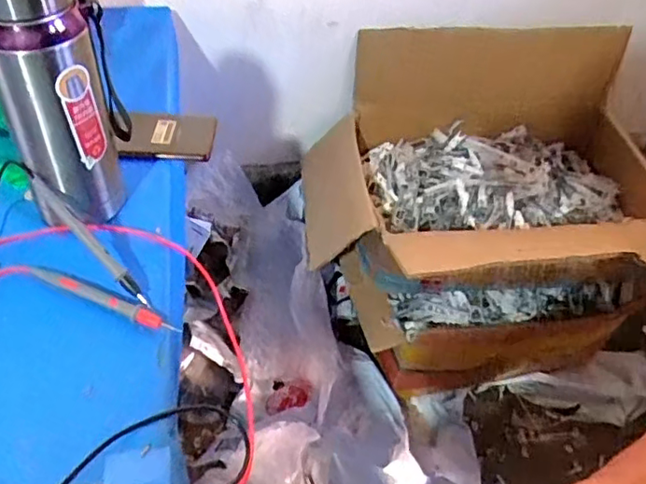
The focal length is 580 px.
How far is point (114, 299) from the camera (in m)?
0.469
